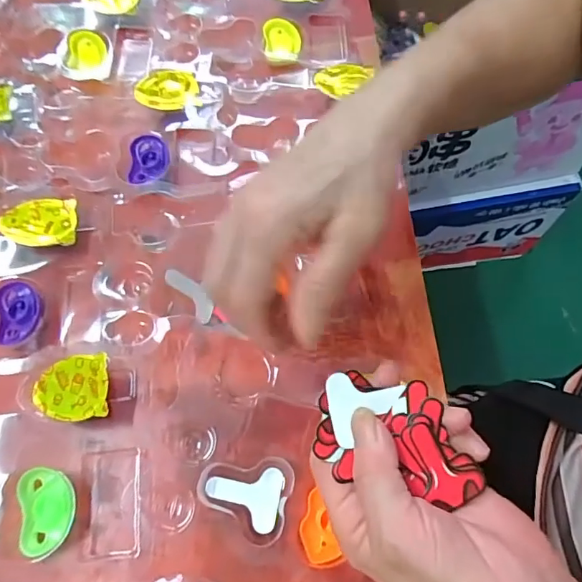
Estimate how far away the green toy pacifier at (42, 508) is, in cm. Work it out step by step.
Opposite edges: (37, 466), (41, 560)
True size: about 5.5 cm
Apparent size = sqrt((41 - 37)^2 + (560 - 466)^2) = 94 px
Focal length: about 480 px
Depth = focal length * true size / apparent size = 480 * 5.5 / 94 = 28.1 cm
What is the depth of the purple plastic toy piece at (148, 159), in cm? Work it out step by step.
Opposite edges: (148, 134), (148, 183)
True size: about 3.9 cm
Apparent size = 183 - 134 = 49 px
Depth = focal length * true size / apparent size = 480 * 3.9 / 49 = 38.2 cm
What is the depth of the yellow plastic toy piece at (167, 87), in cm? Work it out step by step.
Opposite edges: (133, 90), (200, 90)
True size: about 5.5 cm
Apparent size = 200 - 133 = 67 px
Depth = focal length * true size / apparent size = 480 * 5.5 / 67 = 39.4 cm
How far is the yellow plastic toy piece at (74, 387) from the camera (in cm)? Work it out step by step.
Opposite edges: (32, 389), (109, 389)
True size: about 4.8 cm
Apparent size = 109 - 32 = 77 px
Depth = focal length * true size / apparent size = 480 * 4.8 / 77 = 29.9 cm
